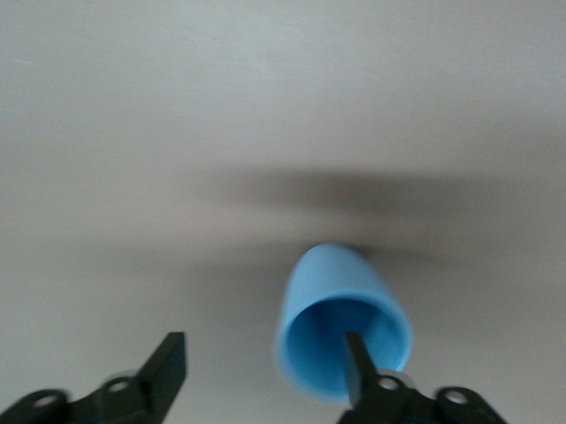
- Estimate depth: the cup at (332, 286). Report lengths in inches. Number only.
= 8.3
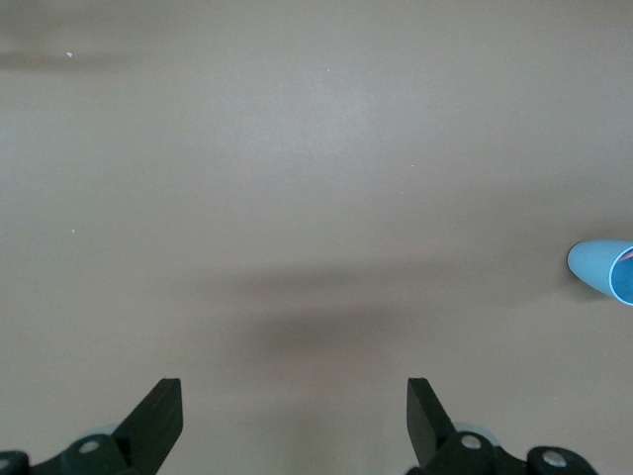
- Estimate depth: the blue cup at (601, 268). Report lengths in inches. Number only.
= 19.4
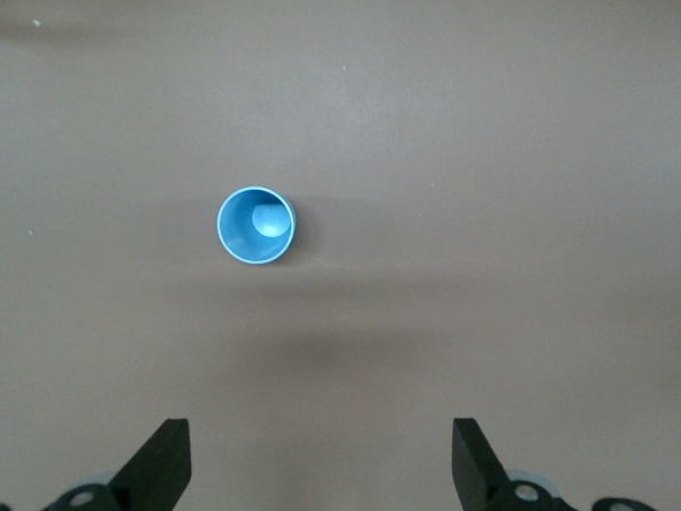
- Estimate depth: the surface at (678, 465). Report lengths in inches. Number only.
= 24.6
